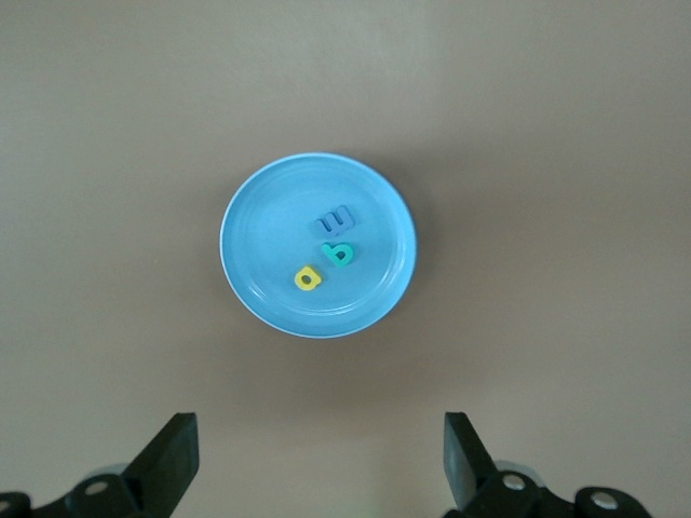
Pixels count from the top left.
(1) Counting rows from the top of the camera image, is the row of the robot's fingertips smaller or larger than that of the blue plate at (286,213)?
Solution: larger
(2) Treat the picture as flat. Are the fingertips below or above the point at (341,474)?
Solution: above
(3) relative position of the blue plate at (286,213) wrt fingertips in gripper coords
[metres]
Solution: left 0.053 / up 0.090 / forward 0.270
